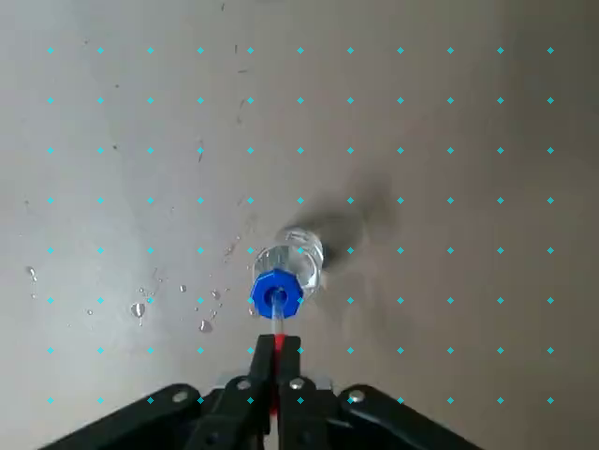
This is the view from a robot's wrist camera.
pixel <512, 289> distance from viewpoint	343 millimeters
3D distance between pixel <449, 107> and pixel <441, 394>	284 millimeters
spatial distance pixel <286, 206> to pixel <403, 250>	120 millimeters
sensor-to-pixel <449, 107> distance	314 millimeters
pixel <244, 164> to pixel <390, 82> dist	149 millimeters
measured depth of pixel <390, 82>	314 millimeters
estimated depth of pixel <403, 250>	344 millimeters
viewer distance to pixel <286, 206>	345 millimeters
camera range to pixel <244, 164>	340 millimeters
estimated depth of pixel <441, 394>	373 millimeters
